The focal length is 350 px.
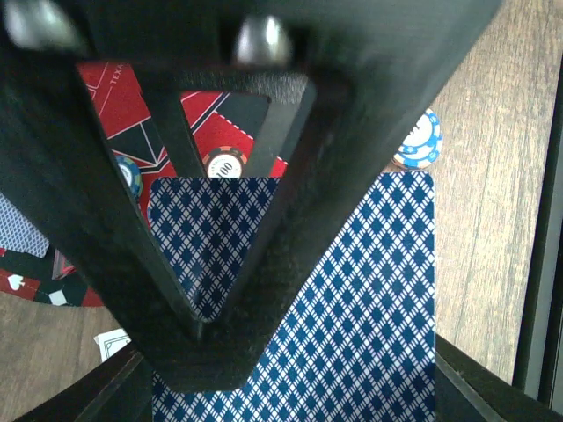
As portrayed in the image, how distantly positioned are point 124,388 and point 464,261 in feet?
0.84

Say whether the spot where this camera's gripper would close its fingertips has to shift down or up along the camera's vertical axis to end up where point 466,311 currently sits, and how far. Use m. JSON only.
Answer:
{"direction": "down", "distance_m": 0.038}

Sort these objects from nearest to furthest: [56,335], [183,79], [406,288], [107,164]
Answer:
[107,164], [406,288], [183,79], [56,335]

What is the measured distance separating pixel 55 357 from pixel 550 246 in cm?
39.5

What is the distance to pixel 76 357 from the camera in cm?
27.6

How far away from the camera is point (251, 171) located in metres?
0.13

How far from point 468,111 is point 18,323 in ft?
1.33

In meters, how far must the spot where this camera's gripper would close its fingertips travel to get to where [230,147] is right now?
0.20

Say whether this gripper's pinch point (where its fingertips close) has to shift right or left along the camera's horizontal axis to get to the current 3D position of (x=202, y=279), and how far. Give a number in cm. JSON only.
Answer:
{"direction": "left", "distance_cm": 1.8}

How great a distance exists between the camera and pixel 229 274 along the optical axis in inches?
2.86

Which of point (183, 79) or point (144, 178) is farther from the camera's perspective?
point (144, 178)

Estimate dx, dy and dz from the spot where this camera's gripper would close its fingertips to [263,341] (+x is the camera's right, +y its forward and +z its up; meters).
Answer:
(-0.005, -0.031, 0.011)

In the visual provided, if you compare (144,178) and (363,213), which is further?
(144,178)

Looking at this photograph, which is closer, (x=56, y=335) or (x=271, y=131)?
(x=271, y=131)

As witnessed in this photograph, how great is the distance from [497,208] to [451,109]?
85mm

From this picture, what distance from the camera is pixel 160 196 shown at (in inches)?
2.84

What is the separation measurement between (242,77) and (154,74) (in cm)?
3.1

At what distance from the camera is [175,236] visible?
72mm

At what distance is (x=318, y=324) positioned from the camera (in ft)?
0.23

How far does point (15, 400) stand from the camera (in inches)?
10.87

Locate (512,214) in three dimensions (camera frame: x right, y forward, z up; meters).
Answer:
(0.172, 0.258, -0.001)

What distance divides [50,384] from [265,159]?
0.28m

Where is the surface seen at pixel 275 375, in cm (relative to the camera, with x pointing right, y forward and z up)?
(-0.2, 7.0, -3.3)

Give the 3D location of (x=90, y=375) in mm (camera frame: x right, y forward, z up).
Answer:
(-36, 62, -30)

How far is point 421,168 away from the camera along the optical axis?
26.6cm

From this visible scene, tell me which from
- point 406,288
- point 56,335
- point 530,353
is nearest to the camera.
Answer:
point 406,288

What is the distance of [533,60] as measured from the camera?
0.27 meters
